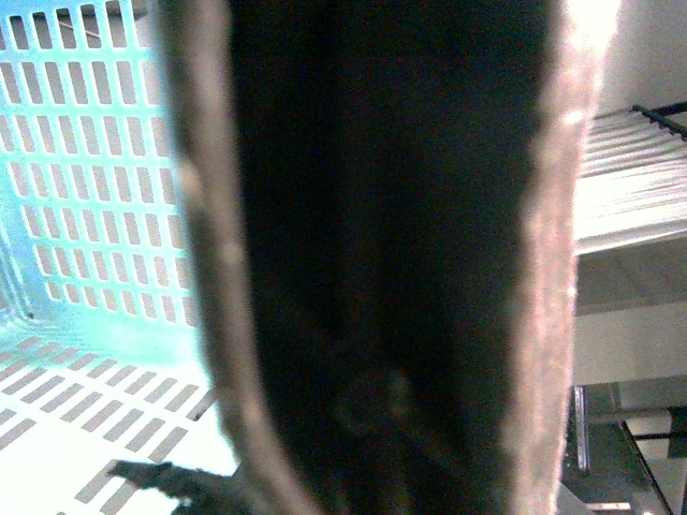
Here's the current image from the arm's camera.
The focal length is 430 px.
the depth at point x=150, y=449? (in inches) Approximately 8.8 inches
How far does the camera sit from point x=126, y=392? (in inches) Approximately 10.2 inches
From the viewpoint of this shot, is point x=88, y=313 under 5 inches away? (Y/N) N
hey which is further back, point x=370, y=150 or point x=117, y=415 Point x=117, y=415
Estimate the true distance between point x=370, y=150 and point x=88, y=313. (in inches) Approximately 11.0 inches
